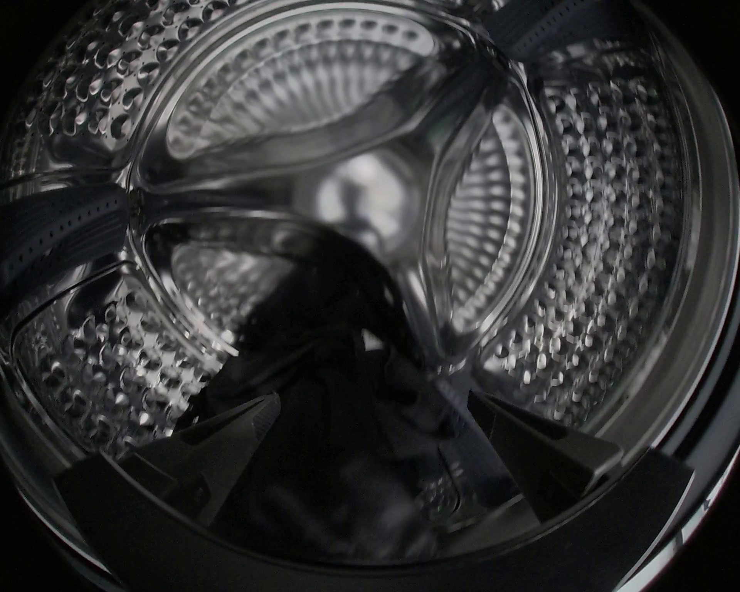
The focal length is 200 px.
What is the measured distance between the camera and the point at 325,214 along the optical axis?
0.515 ft

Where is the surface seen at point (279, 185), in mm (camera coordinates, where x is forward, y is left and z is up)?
(142, 73, 91)

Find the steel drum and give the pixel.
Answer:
(609,231)

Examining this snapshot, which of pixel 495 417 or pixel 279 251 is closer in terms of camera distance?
pixel 495 417

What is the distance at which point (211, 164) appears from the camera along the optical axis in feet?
0.423

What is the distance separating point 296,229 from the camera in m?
0.162

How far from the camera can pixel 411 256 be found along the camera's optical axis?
7.24 inches

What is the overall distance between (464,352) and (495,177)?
22.6cm

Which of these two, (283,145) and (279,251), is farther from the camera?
(279,251)

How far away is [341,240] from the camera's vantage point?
170mm

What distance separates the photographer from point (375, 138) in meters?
0.131

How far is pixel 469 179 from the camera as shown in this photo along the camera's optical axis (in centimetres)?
17.2

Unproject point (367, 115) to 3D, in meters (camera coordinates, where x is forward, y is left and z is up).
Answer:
(0.124, 0.002, 0.143)

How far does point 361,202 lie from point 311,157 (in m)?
0.054

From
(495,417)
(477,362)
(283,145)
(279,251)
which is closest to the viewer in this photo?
(495,417)

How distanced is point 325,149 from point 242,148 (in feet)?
0.247

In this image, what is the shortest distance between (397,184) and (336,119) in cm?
7.3

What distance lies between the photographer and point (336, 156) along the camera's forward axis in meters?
0.134

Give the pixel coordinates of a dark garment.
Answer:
[324,370]
